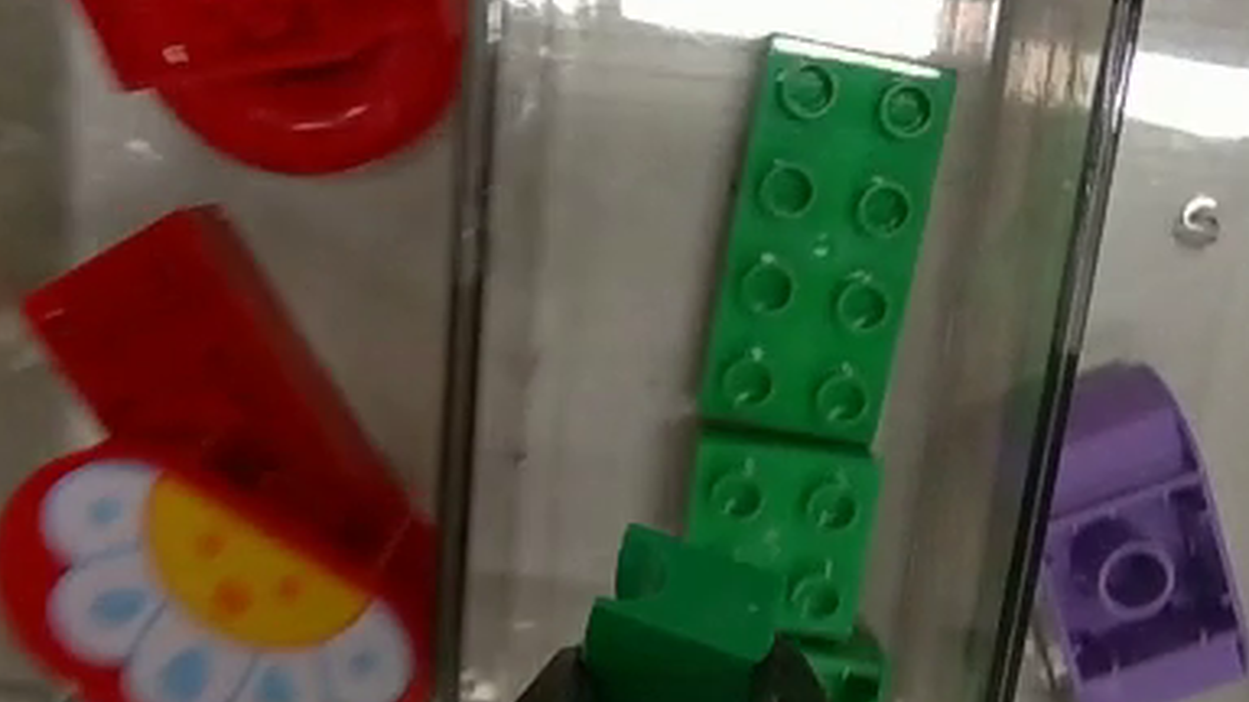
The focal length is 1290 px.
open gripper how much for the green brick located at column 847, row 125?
3 centimeters
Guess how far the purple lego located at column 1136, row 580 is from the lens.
22 centimeters
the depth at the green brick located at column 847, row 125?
21 centimeters
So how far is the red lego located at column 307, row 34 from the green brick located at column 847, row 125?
8 centimeters
